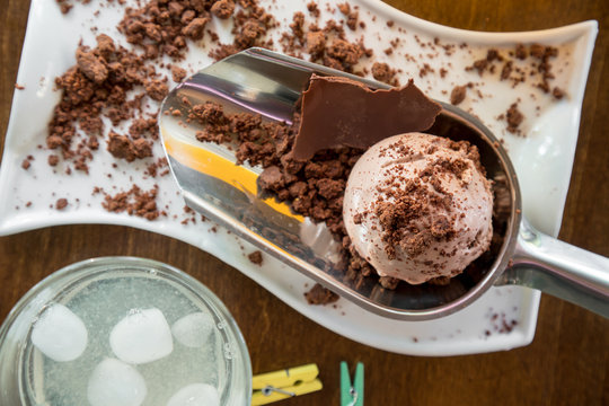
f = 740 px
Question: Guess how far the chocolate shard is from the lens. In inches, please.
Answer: roughly 11.5 inches

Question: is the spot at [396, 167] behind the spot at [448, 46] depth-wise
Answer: no

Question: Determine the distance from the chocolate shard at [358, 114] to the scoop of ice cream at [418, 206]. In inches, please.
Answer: roughly 1.9 inches

